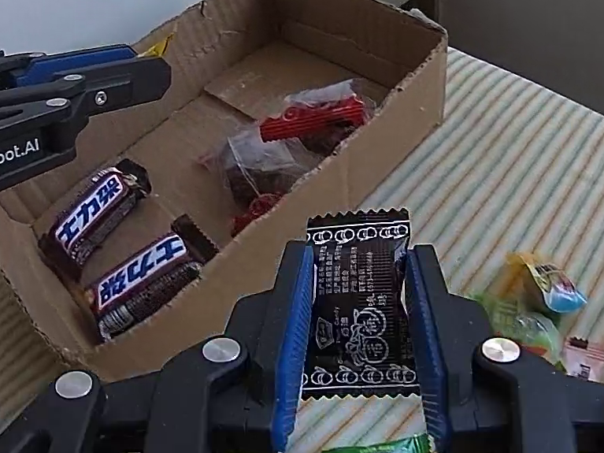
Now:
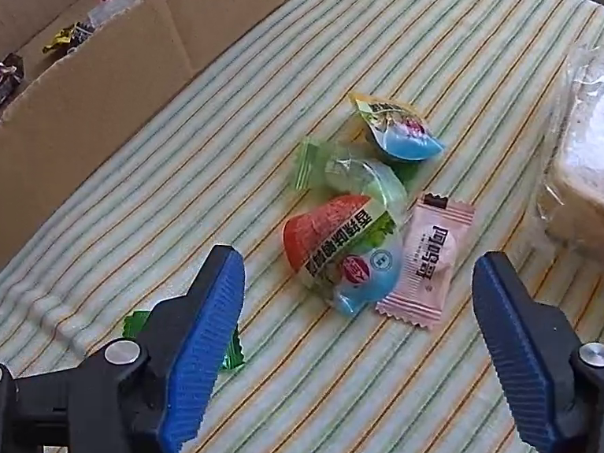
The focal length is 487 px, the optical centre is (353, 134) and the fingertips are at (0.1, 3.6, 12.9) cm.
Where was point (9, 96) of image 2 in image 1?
[133, 212]
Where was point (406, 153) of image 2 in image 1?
[562, 307]
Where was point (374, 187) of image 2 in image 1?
[543, 338]
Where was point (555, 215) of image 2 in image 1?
out of view
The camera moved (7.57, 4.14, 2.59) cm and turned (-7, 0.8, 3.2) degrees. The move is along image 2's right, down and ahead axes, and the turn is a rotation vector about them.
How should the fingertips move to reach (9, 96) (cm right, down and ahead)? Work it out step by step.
Same point in image 1: (133, 212)
Lens distortion: too large to triangulate
Depth ~ 24.0 cm
Right of the camera ~ -20.9 cm
Down from the camera ~ -2.3 cm
From the fingertips = (right, down, depth) - fingertips = (-20.9, -2.3, 24.0) - (0.1, 3.6, 12.9) = (-21.0, -5.9, 11.1) cm
Would the fingertips close on that exact spot? no
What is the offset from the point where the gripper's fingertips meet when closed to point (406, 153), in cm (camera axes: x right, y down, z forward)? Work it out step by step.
Same point in image 1: (562, 307)
Lens distortion: too large to triangulate
Depth ~ 17.6 cm
Right of the camera = (x - centre x) * depth / focal length = (406 - 353) * 17.6 / 487 = 1.9 cm
Down from the camera = (y - centre y) * depth / focal length = (153 - 134) * 17.6 / 487 = 0.7 cm
From the fingertips = (right, down, depth) - fingertips = (1.9, 0.7, 17.6) - (0.1, 3.6, 12.9) = (1.8, -2.9, 4.7) cm
Would the fingertips close on that exact spot? no
